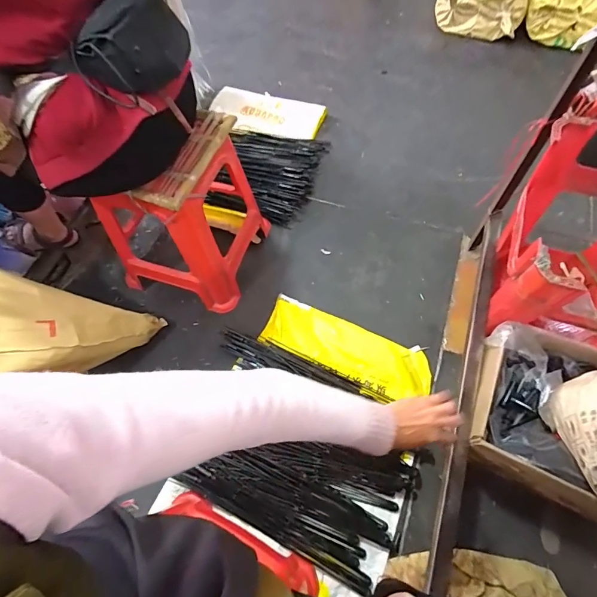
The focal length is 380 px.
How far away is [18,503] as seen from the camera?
6.53 inches

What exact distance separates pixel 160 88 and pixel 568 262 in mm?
1132

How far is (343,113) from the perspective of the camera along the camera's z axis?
5.172ft

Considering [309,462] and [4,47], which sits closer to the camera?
[4,47]

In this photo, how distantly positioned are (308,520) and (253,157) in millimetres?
1183

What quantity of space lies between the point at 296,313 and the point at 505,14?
5.336 ft

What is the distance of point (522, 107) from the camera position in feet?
5.345

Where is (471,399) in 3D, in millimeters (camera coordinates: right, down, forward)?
(404, 235, 884)

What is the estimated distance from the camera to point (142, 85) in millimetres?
682

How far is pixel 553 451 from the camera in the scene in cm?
79.8

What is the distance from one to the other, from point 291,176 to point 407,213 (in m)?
0.428

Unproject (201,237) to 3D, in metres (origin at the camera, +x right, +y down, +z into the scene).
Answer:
(-0.269, -0.171, 1.056)

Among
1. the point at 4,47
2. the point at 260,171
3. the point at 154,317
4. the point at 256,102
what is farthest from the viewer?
the point at 256,102

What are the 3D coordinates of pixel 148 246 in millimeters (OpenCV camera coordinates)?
(-533, -183, 1344)

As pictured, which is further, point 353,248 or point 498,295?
point 353,248

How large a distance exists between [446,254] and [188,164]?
2.789 ft

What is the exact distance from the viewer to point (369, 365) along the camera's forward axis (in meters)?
1.080

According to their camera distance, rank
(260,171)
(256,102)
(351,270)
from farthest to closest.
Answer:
(256,102)
(260,171)
(351,270)

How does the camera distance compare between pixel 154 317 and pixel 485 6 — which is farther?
pixel 485 6

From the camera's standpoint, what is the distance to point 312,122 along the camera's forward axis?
1543mm

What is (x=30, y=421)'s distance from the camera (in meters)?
0.186

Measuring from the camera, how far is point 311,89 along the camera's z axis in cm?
167.2

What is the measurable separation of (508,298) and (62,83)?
3.147 feet
